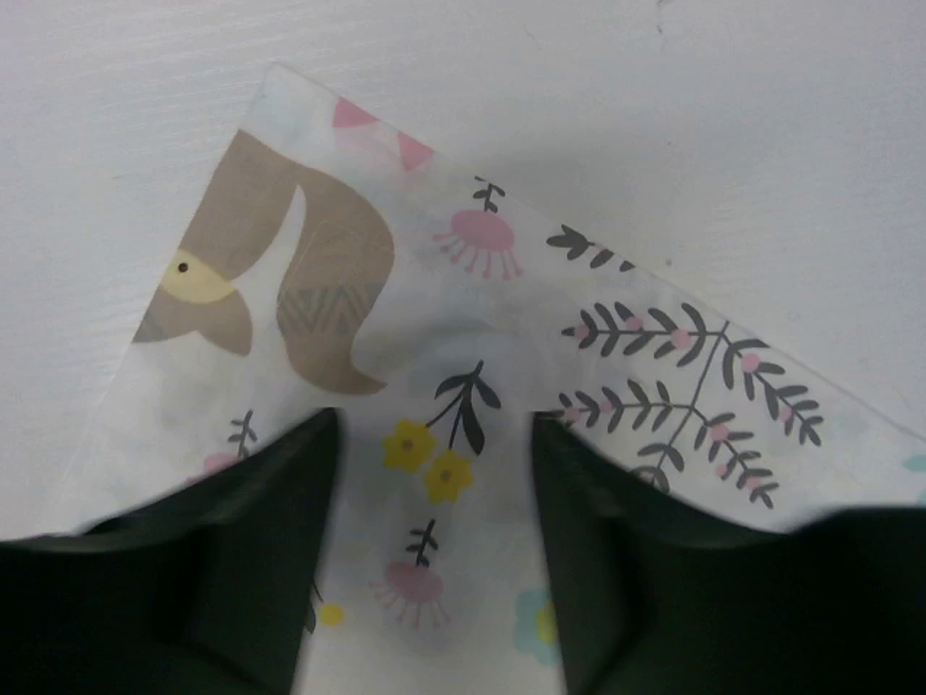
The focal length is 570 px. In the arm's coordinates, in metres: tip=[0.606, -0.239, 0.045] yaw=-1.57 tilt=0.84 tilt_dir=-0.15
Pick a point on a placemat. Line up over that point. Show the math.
Placemat: pixel (434, 290)
Spot straight below the gripper: (433, 417)
Offset right in the picture ~ 0.000 m
Offset up in the picture ~ 0.035 m
Picture right, in the arm's axes = (cos(yaw), sin(yaw)) = (cos(-1.57), sin(-1.57)) = (0.001, -1.000)
Picture up, in the arm's axes = (-sin(yaw), cos(yaw)) = (1.000, 0.001)
Move = offset right * picture right + offset up * picture up = 0.000 * (0.001, -1.000) + 0.035 * (1.000, 0.001) = (0.035, 0.000) m
New position = tip + move = (0.606, -0.239) + (0.035, 0.000) = (0.641, -0.239) m
Length of the move = sqrt(0.035**2 + 0.000**2) = 0.035 m
Lined up before moving (within 0.02 m)? 0.035 >= 0.02, so no
